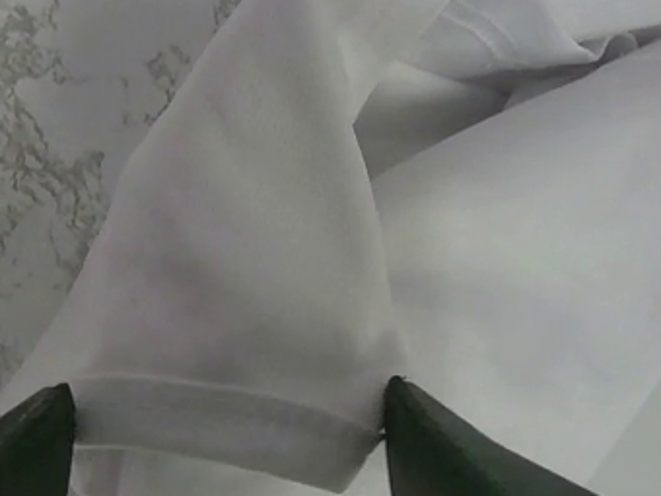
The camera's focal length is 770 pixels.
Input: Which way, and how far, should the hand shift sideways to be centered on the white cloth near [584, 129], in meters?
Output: 0.085 m to the right
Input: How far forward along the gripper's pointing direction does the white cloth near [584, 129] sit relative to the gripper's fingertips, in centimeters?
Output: Approx. 6.6 cm
